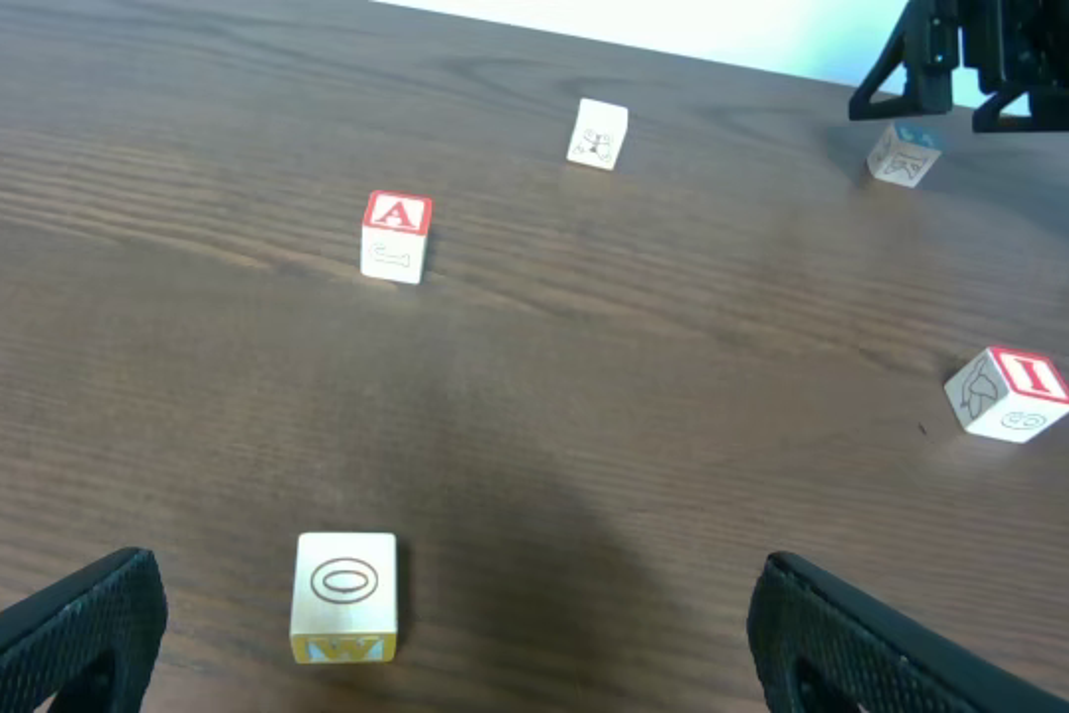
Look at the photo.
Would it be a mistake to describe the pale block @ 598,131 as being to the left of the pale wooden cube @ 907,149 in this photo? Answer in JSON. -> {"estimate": "no"}
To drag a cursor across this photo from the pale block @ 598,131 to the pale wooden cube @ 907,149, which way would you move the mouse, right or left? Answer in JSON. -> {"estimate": "right"}
